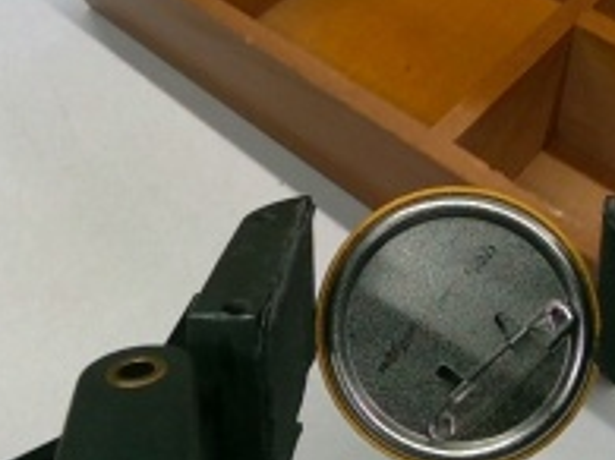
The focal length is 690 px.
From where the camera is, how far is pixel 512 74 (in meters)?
0.17

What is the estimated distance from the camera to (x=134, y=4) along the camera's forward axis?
0.842 feet

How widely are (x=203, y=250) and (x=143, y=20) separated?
3.79 inches

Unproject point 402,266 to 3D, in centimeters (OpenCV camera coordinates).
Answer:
(1.3, 0.5, 9.4)

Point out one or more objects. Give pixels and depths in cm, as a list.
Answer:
- round gold-rimmed metal pin badge (455, 329): 9.0 cm

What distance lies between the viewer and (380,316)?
93mm

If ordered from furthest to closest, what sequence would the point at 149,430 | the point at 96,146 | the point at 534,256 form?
1. the point at 96,146
2. the point at 534,256
3. the point at 149,430

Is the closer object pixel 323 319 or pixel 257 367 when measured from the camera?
pixel 257 367

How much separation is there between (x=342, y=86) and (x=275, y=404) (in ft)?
0.41

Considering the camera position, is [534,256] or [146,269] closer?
[534,256]

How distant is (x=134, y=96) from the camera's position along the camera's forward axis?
0.889 feet

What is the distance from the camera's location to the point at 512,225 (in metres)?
0.09

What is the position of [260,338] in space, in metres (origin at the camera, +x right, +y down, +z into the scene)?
(-0.004, 0.011, 0.070)

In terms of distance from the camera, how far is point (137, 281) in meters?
0.22

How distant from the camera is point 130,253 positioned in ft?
0.76

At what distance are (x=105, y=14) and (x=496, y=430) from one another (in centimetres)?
26.1

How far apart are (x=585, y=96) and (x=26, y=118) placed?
20.5 centimetres

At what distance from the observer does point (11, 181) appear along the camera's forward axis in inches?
10.15
